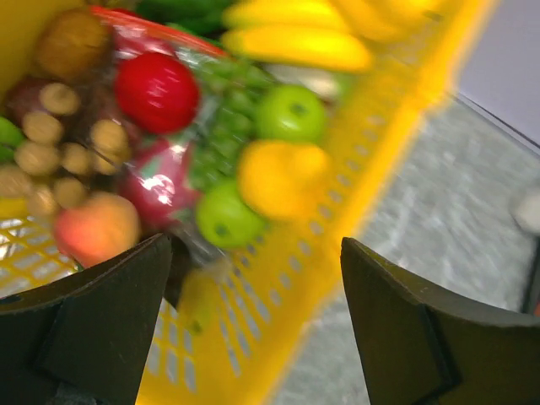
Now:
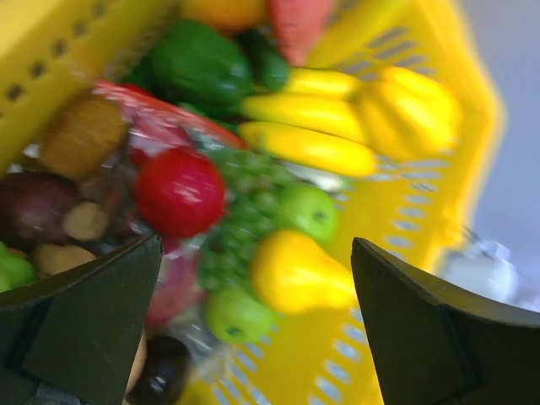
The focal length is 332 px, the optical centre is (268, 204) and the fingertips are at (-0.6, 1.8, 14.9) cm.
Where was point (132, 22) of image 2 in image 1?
out of view
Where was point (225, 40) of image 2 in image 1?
out of view
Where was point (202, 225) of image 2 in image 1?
[176, 118]
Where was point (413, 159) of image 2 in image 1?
[402, 36]
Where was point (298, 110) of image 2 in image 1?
[272, 6]
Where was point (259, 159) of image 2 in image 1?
[235, 62]
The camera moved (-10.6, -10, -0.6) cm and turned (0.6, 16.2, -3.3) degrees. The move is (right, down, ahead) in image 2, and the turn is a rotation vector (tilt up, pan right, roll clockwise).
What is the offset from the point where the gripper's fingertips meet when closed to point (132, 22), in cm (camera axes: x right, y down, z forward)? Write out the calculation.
Match in image 1: out of view, so can't triangulate
Estimated depth ≈ 23.6 cm
Right of the camera ≈ -9.9 cm
Down from the camera ≈ -13.2 cm
From the fingertips = (right, down, depth) − fingertips = (-9.9, -13.2, 23.6) − (-0.6, 1.8, 14.9) = (-9.3, -15.0, 8.7) cm
Between the fingers? no
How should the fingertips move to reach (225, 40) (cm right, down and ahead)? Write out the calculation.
Match in image 1: out of view, so can't triangulate
Estimated depth ≈ 29.5 cm
Right of the camera ≈ -3.9 cm
Down from the camera ≈ -14.7 cm
From the fingertips = (right, down, depth) − fingertips = (-3.9, -14.7, 29.5) − (-0.6, 1.8, 14.9) = (-3.3, -16.5, 14.6) cm
Between the fingers? no
